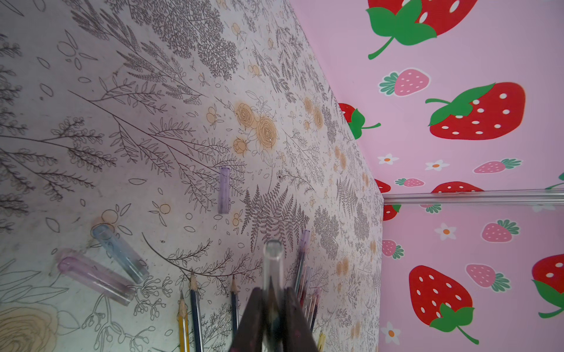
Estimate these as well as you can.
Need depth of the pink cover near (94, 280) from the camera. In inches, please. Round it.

About 5 inches.

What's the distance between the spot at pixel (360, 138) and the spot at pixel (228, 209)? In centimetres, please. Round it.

About 53 centimetres.

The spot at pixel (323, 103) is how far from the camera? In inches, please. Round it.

About 16 inches.

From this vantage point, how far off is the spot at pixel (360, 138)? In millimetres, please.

About 601 millimetres.

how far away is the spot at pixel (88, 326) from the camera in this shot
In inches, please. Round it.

About 5 inches.

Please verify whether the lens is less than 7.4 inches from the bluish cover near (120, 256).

Yes.

